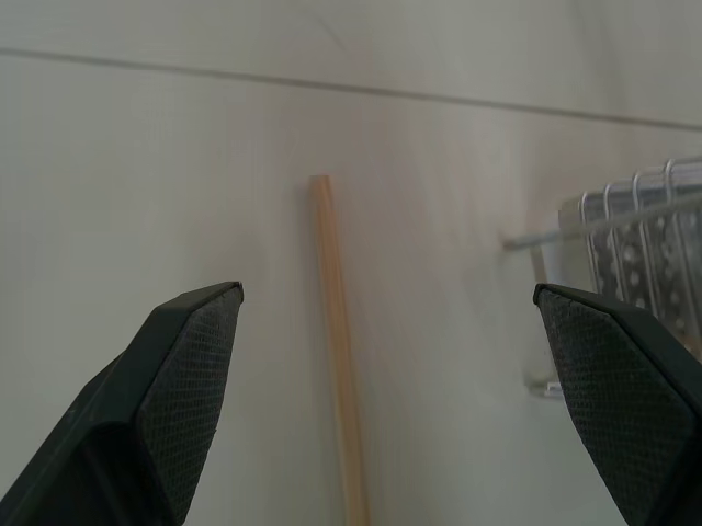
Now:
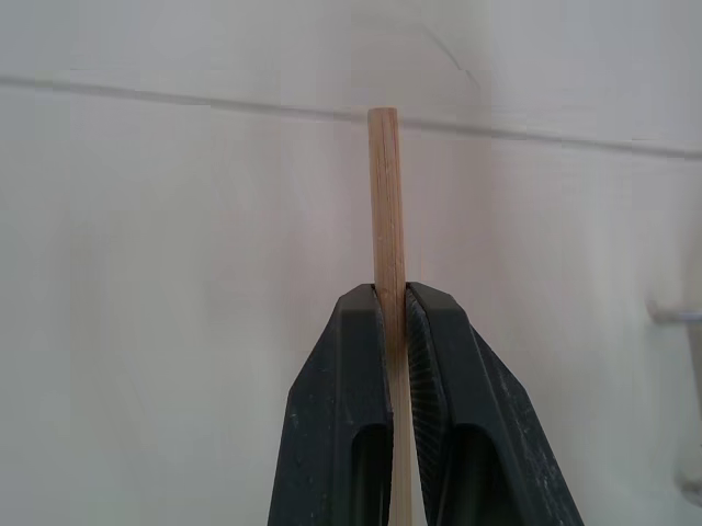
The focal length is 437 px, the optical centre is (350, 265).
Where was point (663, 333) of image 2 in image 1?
[511, 260]
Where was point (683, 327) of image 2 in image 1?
[528, 251]
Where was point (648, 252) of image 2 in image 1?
[498, 192]
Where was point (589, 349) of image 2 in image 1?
[450, 275]
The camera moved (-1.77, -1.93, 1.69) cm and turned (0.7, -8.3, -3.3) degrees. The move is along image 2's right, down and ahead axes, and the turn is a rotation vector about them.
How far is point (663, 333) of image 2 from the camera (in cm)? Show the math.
Same point in image 1: (511, 260)
Lens distortion: small
With the camera's turn undone = (511, 260) rotated by (-0.7, 8.3, 3.3) degrees = (587, 277)
Disparity in x = 587 - 663 = -76 px
Pixels from centre = 587 - 350 = 237 px
Depth = (focal length * move right - pixels from centre * move ahead) / disparity = (437 * (-1.77) - 237 * 1.69) / (-76) = (-773.49 - 400.53) / (-76) = -1174.02 / (-76) = 15.4 cm
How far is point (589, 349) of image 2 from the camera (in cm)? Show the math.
Same point in image 1: (450, 275)
Lens distortion: small
With the camera's turn undone = (450, 275) rotated by (-0.7, 8.3, 3.3) degrees = (518, 289)
Disparity in x = 518 - 589 = -71 px
Pixels from centre = 518 - 350 = 168 px
Depth = (focal length * move right - pixels from centre * move ahead) / disparity = (437 * (-1.77) - 168 * 1.69) / (-71) = (-773.49 - 283.92) / (-71) = -1057.41 / (-71) = 14.9 cm
